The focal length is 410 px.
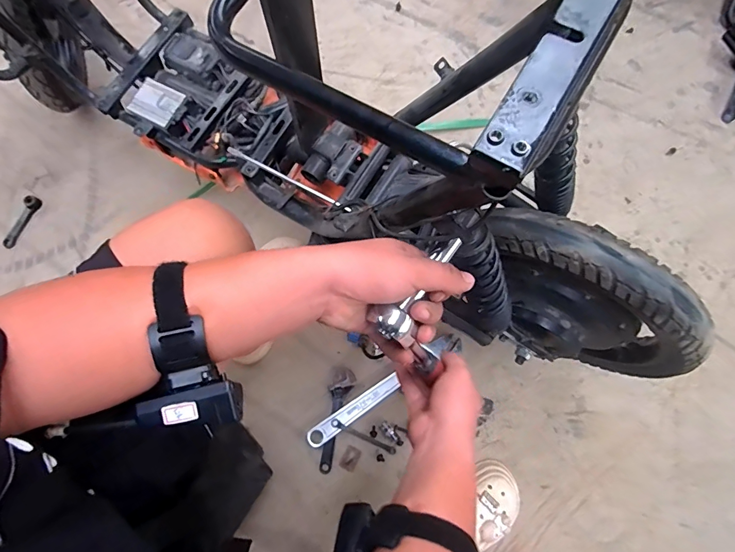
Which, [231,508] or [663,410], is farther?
[663,410]

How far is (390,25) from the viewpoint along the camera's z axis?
1076mm

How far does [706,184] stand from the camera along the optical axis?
3.104ft

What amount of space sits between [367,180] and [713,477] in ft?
2.864

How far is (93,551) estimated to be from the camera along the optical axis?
9.69 inches

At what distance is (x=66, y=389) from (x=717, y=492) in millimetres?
1067

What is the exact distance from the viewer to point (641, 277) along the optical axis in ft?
1.463

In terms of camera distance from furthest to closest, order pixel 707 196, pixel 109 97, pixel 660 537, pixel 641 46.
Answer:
pixel 641 46, pixel 707 196, pixel 660 537, pixel 109 97

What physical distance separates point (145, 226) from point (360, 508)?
32.3 centimetres

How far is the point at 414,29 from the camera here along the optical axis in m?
1.072

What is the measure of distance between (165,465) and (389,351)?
233 millimetres

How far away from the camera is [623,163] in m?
0.969

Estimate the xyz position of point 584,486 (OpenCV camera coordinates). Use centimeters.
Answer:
(41.9, 40.6, 79.6)

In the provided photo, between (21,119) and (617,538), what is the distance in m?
1.537

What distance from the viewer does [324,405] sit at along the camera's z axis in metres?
0.828

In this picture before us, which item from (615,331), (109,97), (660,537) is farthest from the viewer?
(660,537)

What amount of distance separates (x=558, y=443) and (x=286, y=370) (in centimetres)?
56.5

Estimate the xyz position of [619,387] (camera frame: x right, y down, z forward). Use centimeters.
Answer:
(51.0, 22.6, 83.4)

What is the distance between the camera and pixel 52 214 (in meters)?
0.945

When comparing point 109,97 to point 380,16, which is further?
point 380,16

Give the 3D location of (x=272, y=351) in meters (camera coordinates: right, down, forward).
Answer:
(-0.197, 0.156, 0.858)

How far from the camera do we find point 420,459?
0.385 meters
